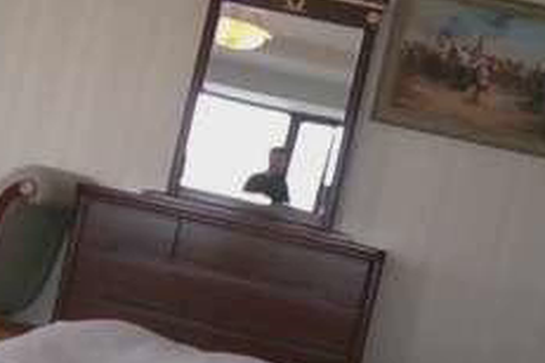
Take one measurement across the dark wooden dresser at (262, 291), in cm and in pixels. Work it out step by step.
Real size ≈ 108.3 cm
Opposite edges: (70, 246), (369, 317)
Apparent size = √((369 − 70)² + (317 − 246)²) = 307 px
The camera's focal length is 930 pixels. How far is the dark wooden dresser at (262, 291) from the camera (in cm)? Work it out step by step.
Depth = focal length × real size ÷ apparent size = 930 × 108.3 ÷ 307 = 328.1 cm
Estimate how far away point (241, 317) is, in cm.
325.6
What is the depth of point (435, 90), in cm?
365.0
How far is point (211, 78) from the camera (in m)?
3.68
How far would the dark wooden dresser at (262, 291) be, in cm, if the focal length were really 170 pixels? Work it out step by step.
Depth = focal length × real size ÷ apparent size = 170 × 108.3 ÷ 307 = 60.0 cm
